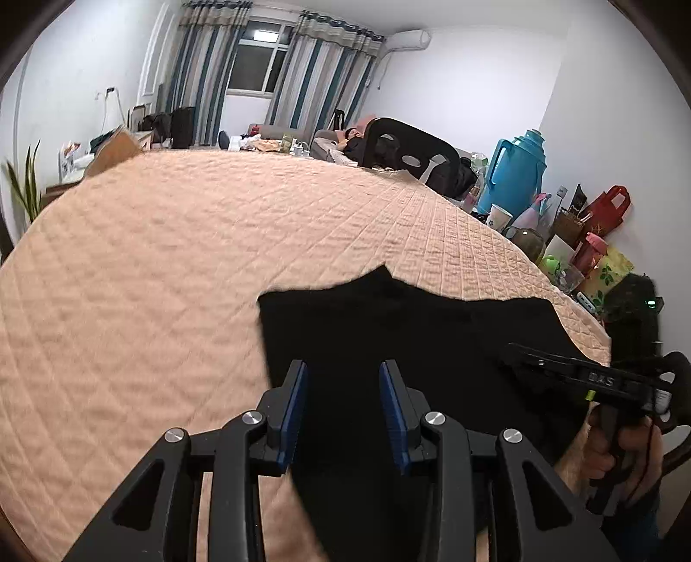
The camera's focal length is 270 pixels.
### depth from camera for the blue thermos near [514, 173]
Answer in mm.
approximately 598 mm

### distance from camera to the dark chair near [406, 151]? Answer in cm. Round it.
approximately 74 cm

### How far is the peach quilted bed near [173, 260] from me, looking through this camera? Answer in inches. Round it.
approximately 8 in

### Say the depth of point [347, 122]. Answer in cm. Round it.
approximately 352 cm

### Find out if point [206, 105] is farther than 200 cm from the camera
yes

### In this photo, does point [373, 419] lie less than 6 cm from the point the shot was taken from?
no

